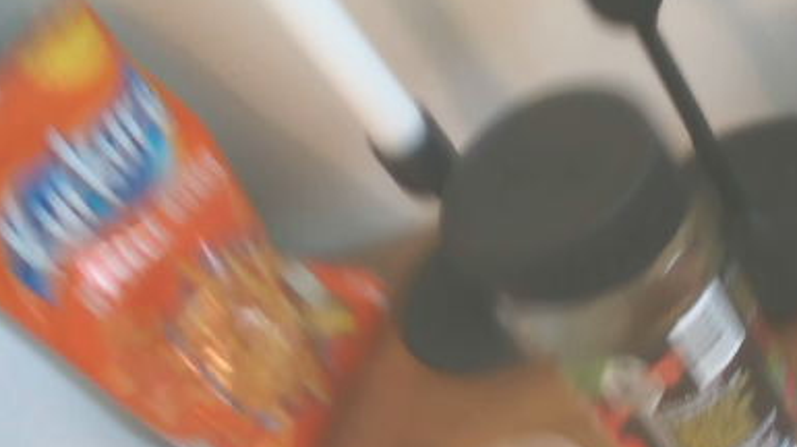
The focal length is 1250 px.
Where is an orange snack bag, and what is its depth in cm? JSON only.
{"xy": [77, 201], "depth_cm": 46.7}
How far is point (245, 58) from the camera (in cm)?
54.4
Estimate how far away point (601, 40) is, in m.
0.513
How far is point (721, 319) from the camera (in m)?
0.348
